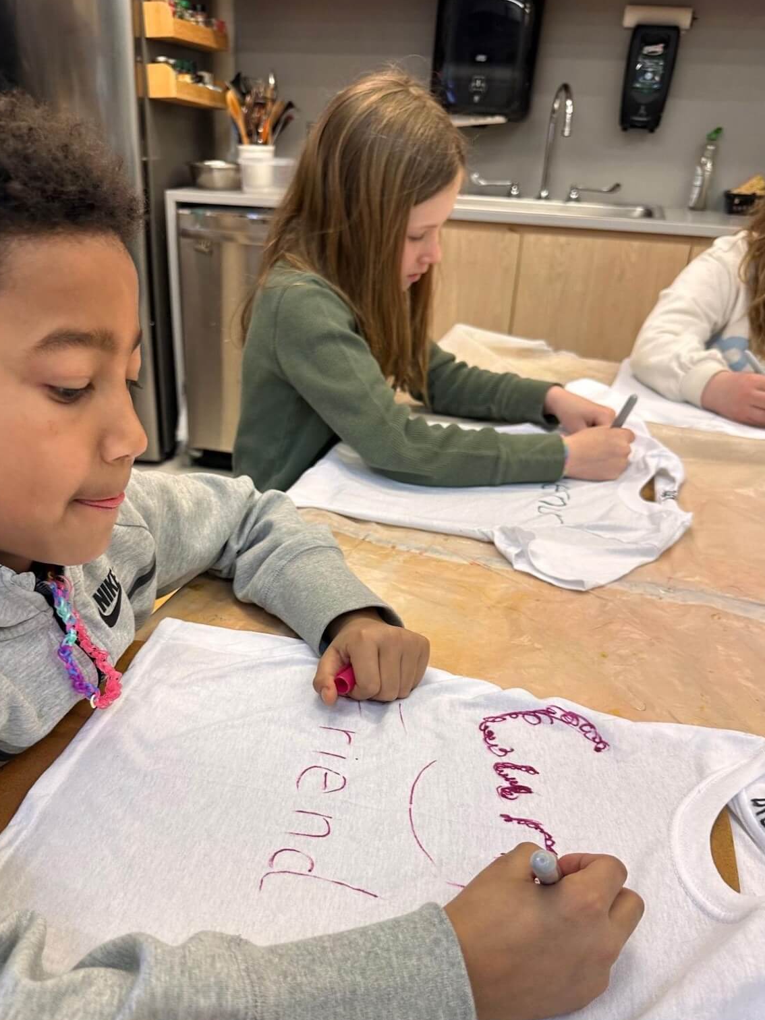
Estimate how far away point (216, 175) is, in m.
2.605
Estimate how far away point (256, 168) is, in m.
2.580
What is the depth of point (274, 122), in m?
2.686
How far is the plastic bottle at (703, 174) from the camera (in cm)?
260.4
